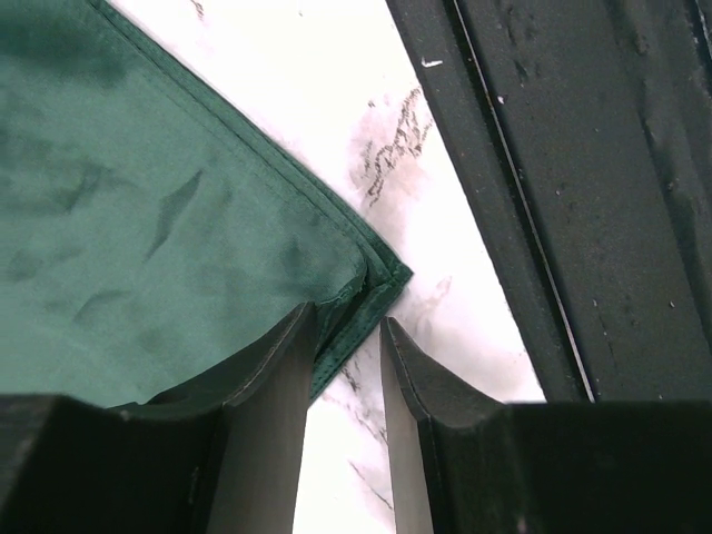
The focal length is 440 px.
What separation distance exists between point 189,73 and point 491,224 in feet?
0.398

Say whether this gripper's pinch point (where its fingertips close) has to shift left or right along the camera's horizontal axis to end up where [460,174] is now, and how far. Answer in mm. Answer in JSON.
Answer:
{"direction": "right", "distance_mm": 42}

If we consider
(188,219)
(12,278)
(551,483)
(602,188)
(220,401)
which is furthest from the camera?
(12,278)

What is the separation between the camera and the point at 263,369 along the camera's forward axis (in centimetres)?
9.6

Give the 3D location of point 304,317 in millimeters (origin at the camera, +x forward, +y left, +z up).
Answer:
(152, 19, -16)

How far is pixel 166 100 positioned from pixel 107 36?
0.032 meters

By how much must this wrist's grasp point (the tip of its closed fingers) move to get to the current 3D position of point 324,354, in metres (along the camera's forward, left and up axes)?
(0.022, 0.007, -0.013)

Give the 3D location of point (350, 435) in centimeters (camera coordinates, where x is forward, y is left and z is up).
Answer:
(17.9, 0.3, -6.7)

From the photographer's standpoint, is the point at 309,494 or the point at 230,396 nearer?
the point at 230,396

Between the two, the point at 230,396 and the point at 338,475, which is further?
the point at 338,475

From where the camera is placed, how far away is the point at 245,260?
6.67 inches

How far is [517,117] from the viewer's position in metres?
0.144

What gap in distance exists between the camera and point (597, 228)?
5.73 inches

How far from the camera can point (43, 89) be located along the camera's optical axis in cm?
16.9

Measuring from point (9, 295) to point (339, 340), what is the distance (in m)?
0.154

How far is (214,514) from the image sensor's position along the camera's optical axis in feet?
0.212

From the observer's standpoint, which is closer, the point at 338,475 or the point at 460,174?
the point at 460,174

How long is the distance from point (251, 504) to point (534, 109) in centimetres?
13.9

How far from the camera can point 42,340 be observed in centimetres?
19.7

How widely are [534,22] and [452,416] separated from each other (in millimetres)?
130

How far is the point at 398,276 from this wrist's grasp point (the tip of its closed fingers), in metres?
0.029

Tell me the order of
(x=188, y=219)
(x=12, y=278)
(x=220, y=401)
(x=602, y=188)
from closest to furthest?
(x=220, y=401) → (x=602, y=188) → (x=188, y=219) → (x=12, y=278)

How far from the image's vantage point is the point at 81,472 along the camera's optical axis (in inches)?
1.50

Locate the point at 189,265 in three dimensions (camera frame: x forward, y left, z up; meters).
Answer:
(0.174, 0.068, 0.003)

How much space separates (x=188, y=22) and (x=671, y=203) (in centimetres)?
17.7

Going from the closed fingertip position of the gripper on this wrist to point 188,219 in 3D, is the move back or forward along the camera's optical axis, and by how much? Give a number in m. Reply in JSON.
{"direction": "forward", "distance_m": 0.021}

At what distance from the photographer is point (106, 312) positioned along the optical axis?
0.186 m
